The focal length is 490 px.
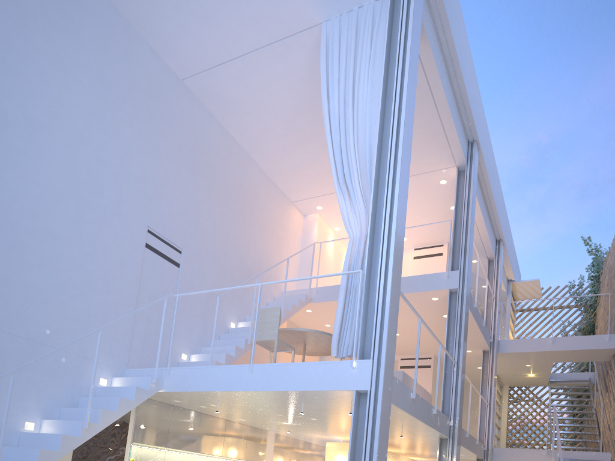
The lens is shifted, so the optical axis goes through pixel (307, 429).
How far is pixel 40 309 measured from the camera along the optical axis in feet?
9.49

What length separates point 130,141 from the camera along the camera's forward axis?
342 cm

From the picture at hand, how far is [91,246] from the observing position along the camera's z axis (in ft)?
10.4

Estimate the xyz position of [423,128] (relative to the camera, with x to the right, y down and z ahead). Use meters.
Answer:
(0.96, -2.49, 4.09)

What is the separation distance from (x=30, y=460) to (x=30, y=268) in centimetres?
113

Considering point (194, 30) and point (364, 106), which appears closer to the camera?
point (364, 106)

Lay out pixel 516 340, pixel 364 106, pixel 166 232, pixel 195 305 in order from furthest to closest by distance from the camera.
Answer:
1. pixel 516 340
2. pixel 195 305
3. pixel 166 232
4. pixel 364 106

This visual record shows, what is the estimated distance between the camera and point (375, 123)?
2921mm

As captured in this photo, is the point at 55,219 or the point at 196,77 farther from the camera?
the point at 196,77

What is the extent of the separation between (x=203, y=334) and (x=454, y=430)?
7.45 ft

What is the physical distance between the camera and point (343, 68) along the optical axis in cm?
308

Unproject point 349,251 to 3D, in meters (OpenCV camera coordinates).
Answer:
(0.24, -1.03, 2.87)

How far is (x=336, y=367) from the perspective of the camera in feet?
8.78

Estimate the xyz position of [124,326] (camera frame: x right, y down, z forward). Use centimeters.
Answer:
(-127, -71, 343)

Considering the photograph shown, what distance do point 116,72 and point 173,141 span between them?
563 mm

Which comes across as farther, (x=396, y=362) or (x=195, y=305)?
(x=396, y=362)

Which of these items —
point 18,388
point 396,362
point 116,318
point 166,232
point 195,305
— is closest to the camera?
point 18,388

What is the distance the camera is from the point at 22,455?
2586mm

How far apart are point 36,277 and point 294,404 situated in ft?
5.57

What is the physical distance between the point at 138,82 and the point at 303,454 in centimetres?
372

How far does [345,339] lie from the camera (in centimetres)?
280

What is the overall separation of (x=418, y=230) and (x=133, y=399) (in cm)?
407

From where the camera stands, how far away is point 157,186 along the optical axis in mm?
3657
